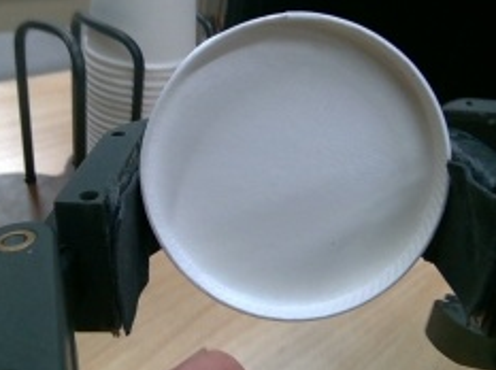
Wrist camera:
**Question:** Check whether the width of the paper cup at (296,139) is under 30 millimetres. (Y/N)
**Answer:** N

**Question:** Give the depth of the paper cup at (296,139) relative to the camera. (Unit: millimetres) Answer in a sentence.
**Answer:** It's 91 millimetres away.

